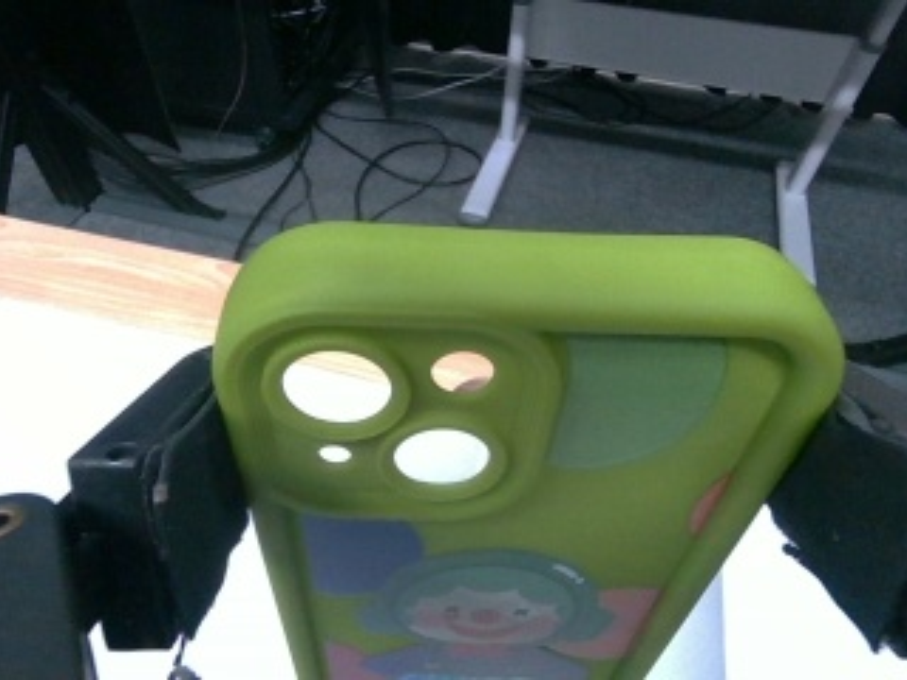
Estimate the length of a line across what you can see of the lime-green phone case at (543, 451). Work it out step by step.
Real size ≈ 7.2 cm
Edges: (236, 451), (795, 451)
Size in pixels = 795 − 236 = 559 px
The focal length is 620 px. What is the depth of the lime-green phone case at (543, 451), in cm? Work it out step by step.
Distance = focal length × real size / size in pixels = 620 × 7.2 / 559 = 8.0 cm
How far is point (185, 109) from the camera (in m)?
1.594
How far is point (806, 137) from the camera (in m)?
1.753
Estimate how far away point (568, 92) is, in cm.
189.7
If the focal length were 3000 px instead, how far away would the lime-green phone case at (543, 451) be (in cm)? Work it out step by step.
Distance = focal length × real size / size in pixels = 3000 × 7.2 / 559 = 38.6 cm
